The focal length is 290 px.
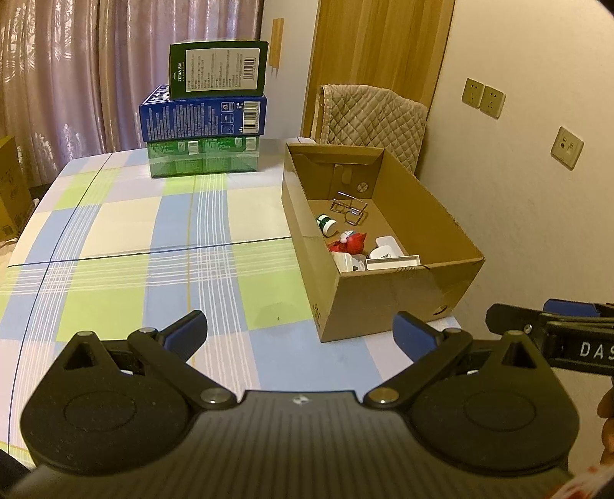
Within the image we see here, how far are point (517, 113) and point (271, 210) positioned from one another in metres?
0.763

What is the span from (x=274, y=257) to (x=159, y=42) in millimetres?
1412

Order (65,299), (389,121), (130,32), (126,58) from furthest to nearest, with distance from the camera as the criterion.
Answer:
(126,58) → (130,32) → (389,121) → (65,299)

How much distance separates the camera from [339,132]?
83.6 cm

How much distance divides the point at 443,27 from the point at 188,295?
1.124 m

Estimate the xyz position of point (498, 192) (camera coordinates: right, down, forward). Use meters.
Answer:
(0.618, -0.163, 0.731)

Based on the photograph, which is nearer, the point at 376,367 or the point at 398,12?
the point at 376,367

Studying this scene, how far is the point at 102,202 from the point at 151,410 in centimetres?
64.4

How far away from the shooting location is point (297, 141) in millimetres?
853

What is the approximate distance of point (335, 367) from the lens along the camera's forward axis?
33.7 centimetres

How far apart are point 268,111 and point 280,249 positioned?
3.214 ft

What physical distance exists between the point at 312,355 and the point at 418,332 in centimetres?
26.2

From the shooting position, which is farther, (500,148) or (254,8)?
(254,8)

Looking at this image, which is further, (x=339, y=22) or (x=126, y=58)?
(x=126, y=58)

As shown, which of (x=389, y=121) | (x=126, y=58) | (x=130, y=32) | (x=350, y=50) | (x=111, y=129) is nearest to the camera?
(x=350, y=50)

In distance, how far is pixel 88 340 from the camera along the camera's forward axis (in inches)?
2.83

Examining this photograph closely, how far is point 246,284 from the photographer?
1.391ft

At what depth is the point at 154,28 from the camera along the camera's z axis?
1.021 metres

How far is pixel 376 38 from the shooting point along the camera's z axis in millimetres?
701

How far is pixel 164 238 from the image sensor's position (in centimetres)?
47.5

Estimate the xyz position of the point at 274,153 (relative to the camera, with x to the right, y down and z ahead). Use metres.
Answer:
(-0.075, -0.254, 0.774)

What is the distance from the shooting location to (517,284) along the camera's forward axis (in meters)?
0.697

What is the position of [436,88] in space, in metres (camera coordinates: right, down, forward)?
(0.509, -0.588, 0.878)
